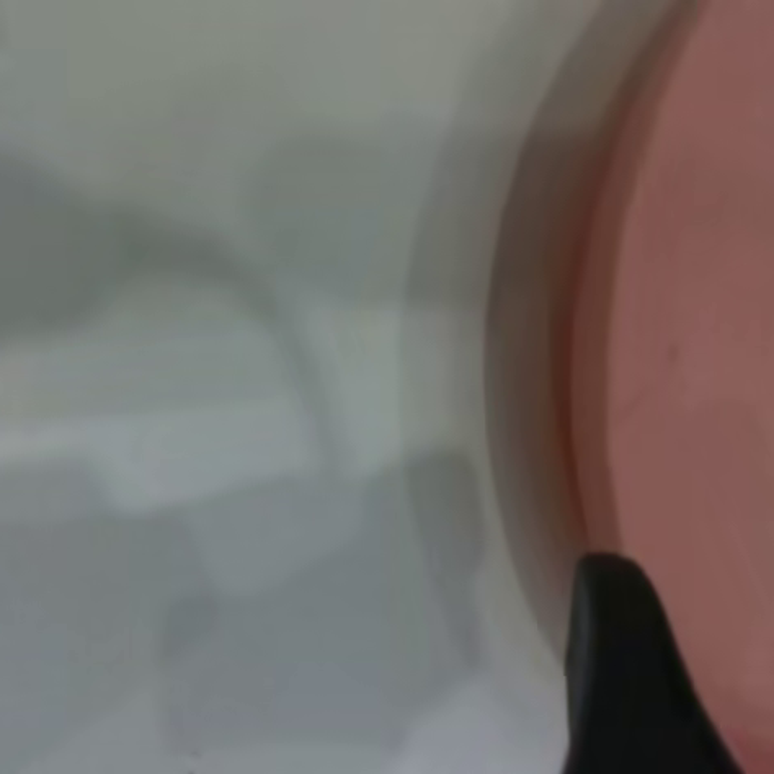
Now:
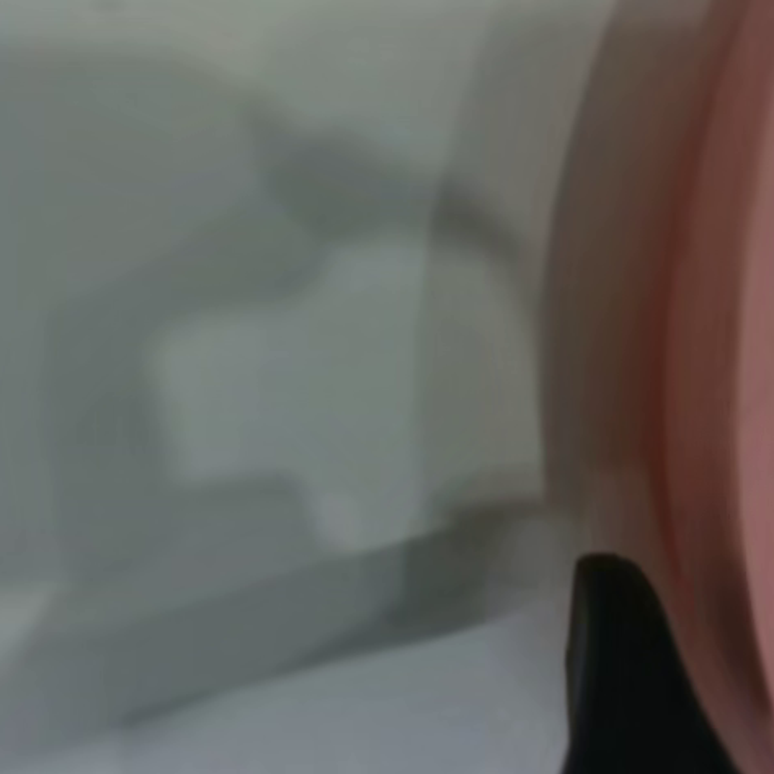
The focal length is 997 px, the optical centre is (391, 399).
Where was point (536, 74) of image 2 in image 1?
[487, 144]
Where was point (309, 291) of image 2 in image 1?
[325, 287]
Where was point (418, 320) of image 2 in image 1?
[400, 313]
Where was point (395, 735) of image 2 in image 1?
[375, 615]
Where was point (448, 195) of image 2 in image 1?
[423, 225]
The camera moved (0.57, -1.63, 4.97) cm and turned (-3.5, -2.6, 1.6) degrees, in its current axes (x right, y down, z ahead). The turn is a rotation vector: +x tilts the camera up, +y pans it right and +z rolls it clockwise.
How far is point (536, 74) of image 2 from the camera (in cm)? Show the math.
Match in image 1: (487, 144)
Lens distortion: small
With the camera's turn undone = (487, 144) rotated by (3.5, 2.6, -1.6) degrees = (527, 73)
Shift in x = 527 − 536 = -9 px, too small to triangulate
Depth ≈ 13.3 cm
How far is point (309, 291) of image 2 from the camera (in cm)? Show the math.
Match in image 1: (325, 287)
Lens distortion: small
With the camera's turn undone = (325, 287) rotated by (3.5, 2.6, -1.6) degrees = (366, 226)
Shift in y = 226 − 291 = -65 px
Pixels from centre = 226 − 399 = -173 px
Depth = (focal length × move down − pixels from centre × move ahead) / shift = (997 × (-1.63) − (-173) × 4.97) / (-65) = (-1625.11 − (-859.81)) / (-65) = -765.3 / (-65) = 11.8 cm
